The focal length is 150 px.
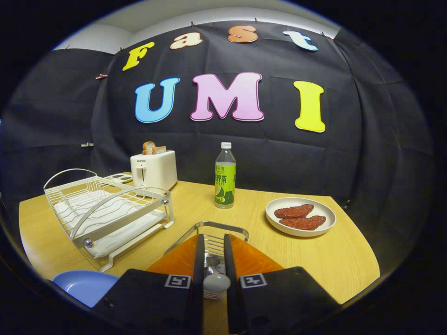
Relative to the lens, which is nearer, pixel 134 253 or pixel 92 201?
pixel 134 253

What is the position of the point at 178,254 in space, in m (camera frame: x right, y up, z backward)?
(-0.034, -0.076, -0.095)

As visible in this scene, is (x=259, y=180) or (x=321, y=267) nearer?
(x=321, y=267)

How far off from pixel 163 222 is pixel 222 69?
0.802 metres

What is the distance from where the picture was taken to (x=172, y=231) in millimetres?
300

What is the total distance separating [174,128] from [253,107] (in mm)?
413

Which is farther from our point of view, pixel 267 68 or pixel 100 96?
pixel 100 96

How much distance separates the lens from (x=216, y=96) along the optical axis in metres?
0.660

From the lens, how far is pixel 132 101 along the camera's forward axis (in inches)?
29.62

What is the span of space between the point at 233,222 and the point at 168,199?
167mm

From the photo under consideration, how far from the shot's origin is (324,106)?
1.869 ft

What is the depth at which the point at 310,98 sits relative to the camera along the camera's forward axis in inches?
22.75

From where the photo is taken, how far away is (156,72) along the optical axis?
2.269 ft

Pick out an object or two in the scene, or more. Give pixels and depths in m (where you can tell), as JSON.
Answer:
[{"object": "white dish rack", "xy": [109, 214], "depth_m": 0.317}, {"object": "blue plate", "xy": [83, 285]}, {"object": "white plate", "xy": [300, 216], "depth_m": 0.335}, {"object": "green-labelled bottle", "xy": [225, 179], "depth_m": 0.415}, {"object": "white toaster", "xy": [154, 170], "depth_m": 0.457}, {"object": "wire basket", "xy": [221, 226]}]

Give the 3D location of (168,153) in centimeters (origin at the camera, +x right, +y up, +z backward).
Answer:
(-21.0, 6.4, -56.0)

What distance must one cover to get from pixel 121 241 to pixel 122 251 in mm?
34

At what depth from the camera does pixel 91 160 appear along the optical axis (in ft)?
2.705

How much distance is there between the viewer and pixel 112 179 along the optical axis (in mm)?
605
